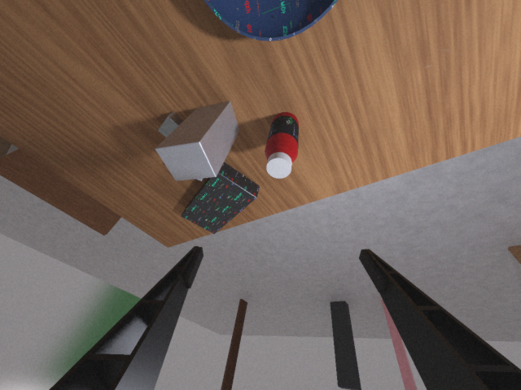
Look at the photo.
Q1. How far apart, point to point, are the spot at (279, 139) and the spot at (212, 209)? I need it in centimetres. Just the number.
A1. 25

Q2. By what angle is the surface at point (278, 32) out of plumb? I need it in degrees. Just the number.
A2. 24

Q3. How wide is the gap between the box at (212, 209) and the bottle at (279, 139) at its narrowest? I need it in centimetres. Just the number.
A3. 11

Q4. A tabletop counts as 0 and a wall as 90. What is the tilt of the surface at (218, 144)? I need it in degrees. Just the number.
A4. 90

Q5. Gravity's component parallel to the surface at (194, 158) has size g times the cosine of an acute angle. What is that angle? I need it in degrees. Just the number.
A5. 90

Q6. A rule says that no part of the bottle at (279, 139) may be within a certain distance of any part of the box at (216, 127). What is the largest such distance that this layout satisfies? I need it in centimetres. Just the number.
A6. 6

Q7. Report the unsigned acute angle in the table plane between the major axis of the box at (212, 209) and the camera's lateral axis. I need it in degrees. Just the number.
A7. 53

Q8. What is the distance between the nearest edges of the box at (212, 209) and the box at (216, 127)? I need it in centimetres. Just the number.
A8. 5

